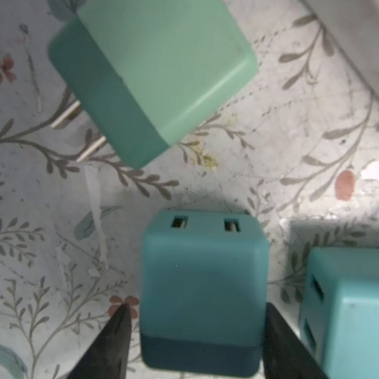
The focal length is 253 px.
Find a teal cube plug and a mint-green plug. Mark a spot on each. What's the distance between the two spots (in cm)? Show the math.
Teal cube plug: pixel (202, 291), depth ≈ 7.6 cm
Mint-green plug: pixel (153, 66), depth ≈ 6.5 cm
Offset in the image plane ≈ 6.0 cm
Depth offset = 7.6 - 6.5 = 1.1 cm
Straight-line distance = sqrt(offset in the image plane^2 + depth offset^2) = sqrt(6.0^2 + 1.1^2) = 6.1 cm
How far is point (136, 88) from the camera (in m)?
0.066
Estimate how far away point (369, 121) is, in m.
0.089
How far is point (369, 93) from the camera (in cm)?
8.7
